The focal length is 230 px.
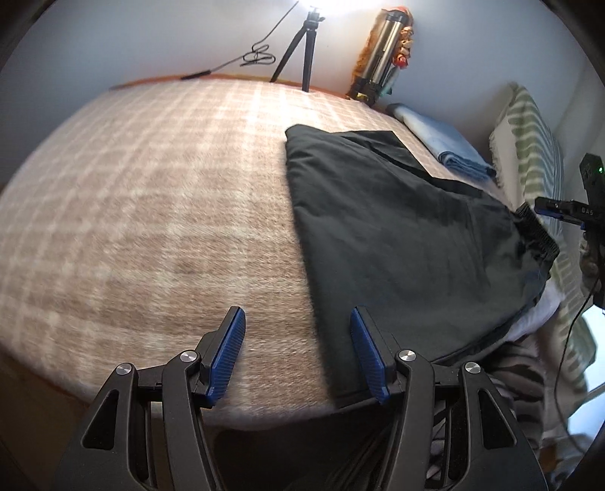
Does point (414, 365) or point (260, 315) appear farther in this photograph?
point (260, 315)

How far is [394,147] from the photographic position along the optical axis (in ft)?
0.89

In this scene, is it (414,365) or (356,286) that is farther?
(356,286)

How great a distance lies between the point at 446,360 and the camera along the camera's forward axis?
11.9 centimetres

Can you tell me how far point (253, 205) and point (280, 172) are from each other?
5.6cm

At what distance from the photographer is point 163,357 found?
0.326 feet

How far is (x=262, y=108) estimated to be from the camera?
304 mm

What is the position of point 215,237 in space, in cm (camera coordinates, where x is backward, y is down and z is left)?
(-15.3, -0.9, 5.6)

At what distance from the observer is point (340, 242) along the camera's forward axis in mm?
169

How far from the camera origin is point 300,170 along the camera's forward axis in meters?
0.20

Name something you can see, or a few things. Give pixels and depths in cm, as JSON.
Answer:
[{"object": "plaid bed", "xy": [151, 208], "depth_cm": 15.3}]

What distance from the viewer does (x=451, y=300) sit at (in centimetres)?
16.4

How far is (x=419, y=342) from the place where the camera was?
129 mm

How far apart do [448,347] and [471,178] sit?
0.51 meters

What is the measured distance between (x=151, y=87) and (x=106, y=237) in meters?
0.42

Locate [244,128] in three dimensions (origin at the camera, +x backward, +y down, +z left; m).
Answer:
(-0.251, -0.150, 0.066)

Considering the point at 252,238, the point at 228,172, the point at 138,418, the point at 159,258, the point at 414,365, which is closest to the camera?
the point at 138,418
